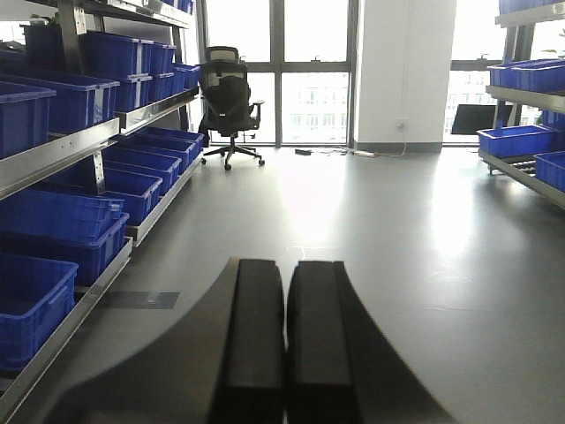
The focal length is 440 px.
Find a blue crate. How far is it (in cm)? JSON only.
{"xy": [24, 103], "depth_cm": 111.3}
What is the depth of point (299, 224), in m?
2.680
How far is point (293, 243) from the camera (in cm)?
241.4
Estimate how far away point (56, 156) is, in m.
1.309
